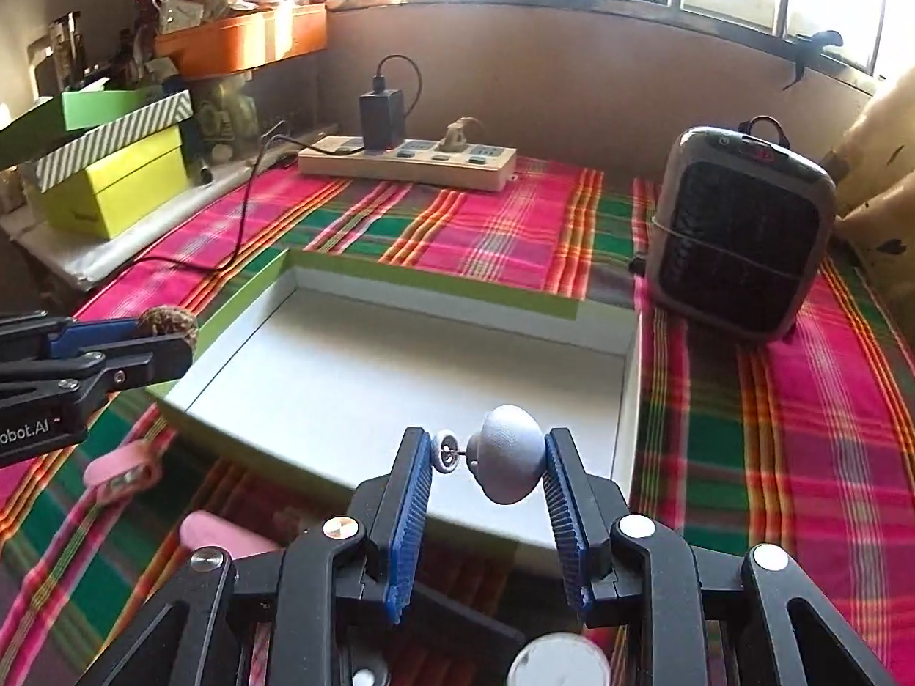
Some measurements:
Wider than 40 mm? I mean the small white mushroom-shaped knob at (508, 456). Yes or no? no
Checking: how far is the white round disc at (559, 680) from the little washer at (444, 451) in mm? 88 mm
